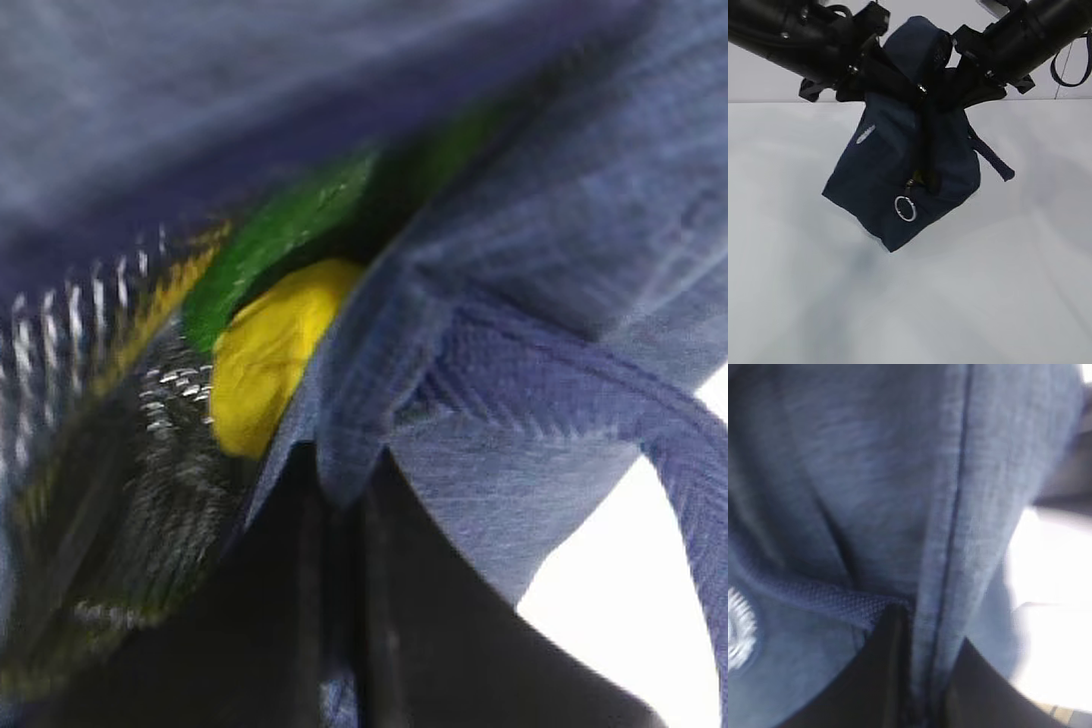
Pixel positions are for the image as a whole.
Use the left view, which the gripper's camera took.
* **viewer distance to point [543, 616]:** 313mm
* **point [418, 518] depth:** 93mm
* **point [245, 673]/point [624, 528] closer to camera:** point [245, 673]
* **3D distance between point [543, 616] and point [624, 528]:** 51mm
* **deeper object, point [335, 475] vs point [132, 680]:** point [335, 475]
* **measured depth of point [297, 572]:** 81mm
